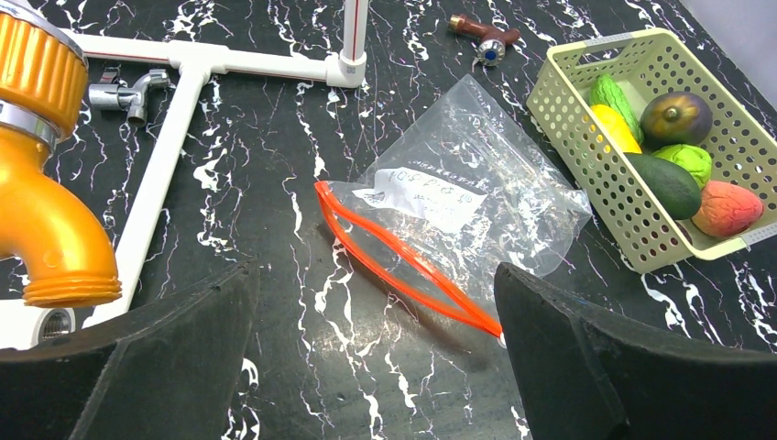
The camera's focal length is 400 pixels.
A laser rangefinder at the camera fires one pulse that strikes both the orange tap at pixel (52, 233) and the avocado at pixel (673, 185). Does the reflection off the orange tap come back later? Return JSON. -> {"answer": "no"}
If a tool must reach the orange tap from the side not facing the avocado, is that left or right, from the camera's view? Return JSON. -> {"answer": "left"}
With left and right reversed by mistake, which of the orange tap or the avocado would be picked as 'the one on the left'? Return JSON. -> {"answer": "the avocado"}
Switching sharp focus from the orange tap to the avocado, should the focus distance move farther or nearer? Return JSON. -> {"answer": "farther"}
